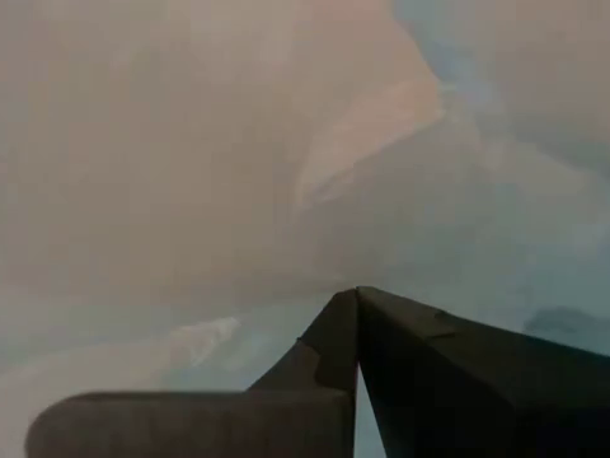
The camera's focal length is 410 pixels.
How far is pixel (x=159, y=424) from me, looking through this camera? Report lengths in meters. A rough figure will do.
0.04
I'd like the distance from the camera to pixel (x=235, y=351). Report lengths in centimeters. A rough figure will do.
14
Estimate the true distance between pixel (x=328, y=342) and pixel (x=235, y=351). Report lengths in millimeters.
79
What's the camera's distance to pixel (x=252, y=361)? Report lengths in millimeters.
145
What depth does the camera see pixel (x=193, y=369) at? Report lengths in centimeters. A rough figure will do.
14
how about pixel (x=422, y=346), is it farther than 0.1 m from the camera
No
